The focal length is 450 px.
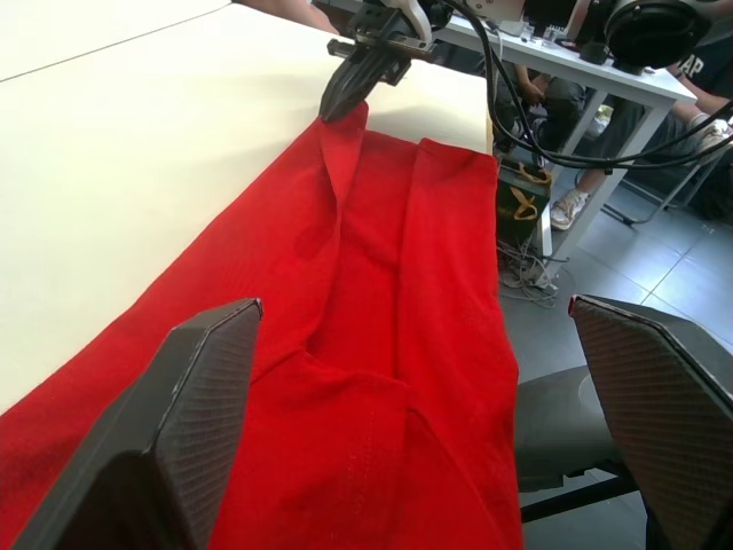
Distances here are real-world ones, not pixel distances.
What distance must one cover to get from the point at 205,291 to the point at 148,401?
16.0cm

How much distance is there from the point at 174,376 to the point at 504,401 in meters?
0.17

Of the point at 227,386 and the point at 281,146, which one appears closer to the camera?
the point at 227,386

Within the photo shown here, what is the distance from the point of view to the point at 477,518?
0.16m

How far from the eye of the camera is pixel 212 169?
318 mm

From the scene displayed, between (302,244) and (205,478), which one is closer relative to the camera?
(205,478)

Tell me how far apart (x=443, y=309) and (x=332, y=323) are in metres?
0.06

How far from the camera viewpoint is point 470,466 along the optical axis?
17.6cm

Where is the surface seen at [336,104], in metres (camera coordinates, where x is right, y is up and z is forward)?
(-0.023, 0.129, 0.343)

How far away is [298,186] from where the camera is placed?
0.954 ft

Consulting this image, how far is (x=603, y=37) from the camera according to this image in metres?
0.34

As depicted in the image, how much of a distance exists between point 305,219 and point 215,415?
0.21m

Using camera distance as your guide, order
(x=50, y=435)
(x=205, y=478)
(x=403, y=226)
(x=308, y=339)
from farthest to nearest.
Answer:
1. (x=403, y=226)
2. (x=308, y=339)
3. (x=50, y=435)
4. (x=205, y=478)

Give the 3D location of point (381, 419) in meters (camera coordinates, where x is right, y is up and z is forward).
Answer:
(0.006, -0.059, 0.182)

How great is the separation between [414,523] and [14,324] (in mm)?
183

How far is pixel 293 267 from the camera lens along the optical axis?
23.9 cm

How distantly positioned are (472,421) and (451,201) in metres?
0.18

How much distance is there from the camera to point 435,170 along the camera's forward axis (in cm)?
36.0

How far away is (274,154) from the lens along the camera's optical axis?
34.8 centimetres

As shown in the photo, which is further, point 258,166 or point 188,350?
point 258,166

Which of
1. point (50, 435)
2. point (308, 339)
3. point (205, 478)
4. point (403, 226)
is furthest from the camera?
point (403, 226)

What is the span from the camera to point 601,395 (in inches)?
3.52

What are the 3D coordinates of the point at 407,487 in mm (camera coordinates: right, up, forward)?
(15, -80, 167)
